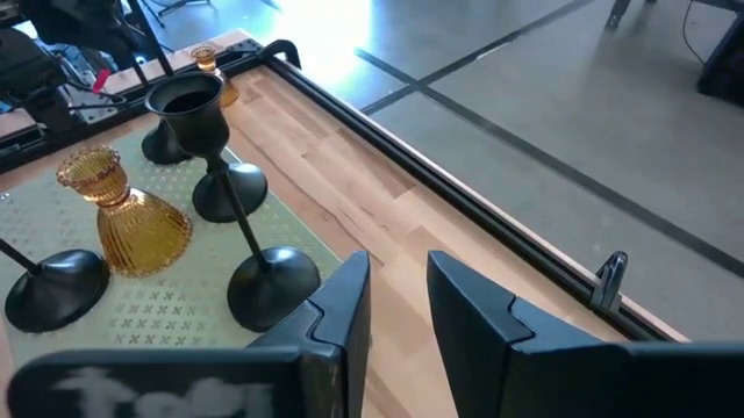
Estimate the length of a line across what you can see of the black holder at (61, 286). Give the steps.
Actual span ~ 5.6 cm
Edge pixels: (45, 331), (55, 255)
Span in the image = sqrt((55 - 45)**2 + (331 - 255)**2) = 77 px
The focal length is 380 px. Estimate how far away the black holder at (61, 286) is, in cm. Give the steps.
Distance = focal length * actual span / span in the image = 380 * 5.6 / 77 = 27.6 cm
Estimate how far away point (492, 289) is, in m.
0.08
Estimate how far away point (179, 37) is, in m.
2.78
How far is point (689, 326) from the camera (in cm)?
123.4
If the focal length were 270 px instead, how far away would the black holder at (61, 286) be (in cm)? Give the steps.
Distance = focal length * actual span / span in the image = 270 * 5.6 / 77 = 19.6 cm
